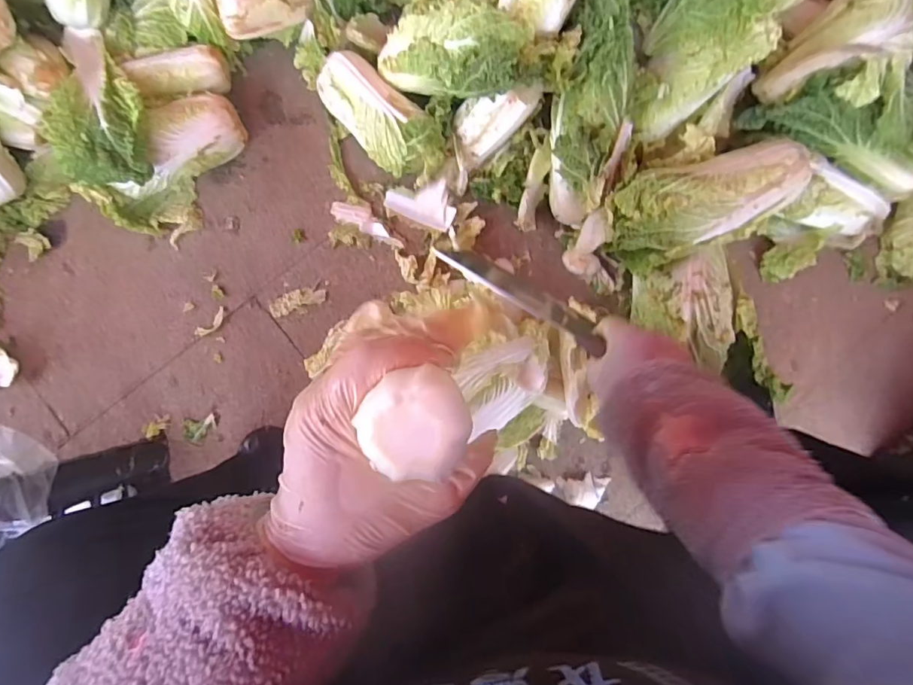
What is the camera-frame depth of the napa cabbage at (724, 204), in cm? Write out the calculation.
Opposite edges: (612, 226), (813, 176)
True size across the view: about 26.1 cm
Size in the image = sqrt((813 - 612)^2 + (226 - 176)^2) = 207 px
Focal length: about 520 px
Depth = focal length * true size / size in the image = 520 * 26.1 / 207 = 65.6 cm
